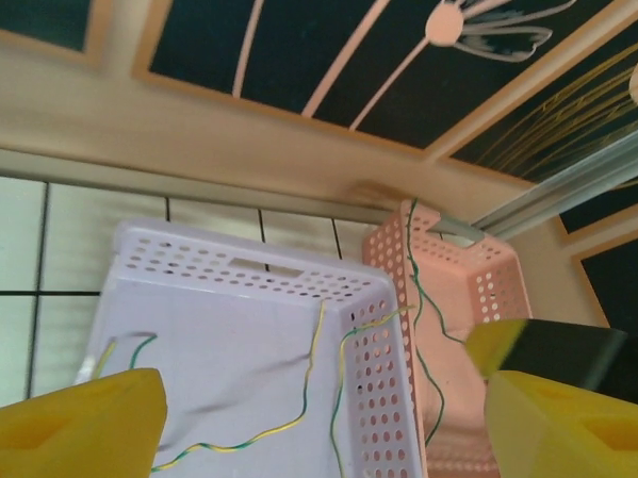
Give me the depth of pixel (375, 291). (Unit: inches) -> 16.5
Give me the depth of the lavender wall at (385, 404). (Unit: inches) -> 14.9
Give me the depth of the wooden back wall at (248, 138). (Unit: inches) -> 16.1
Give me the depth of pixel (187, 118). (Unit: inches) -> 14.6
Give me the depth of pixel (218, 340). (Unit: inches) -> 14.8
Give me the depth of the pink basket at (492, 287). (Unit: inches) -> 22.7
